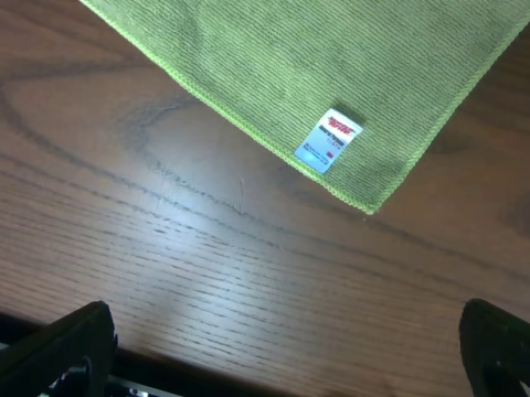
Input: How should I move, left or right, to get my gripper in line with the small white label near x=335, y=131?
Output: Right.
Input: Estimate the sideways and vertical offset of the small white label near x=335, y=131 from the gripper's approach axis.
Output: Right by 30 millimeters, up by 20 millimeters.
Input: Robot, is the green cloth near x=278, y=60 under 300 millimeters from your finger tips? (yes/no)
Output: Yes.
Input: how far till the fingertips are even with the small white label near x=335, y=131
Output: Roughly 130 millimeters.
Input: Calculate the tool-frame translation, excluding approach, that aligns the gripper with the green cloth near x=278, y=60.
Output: Left by 2 millimeters, up by 58 millimeters.
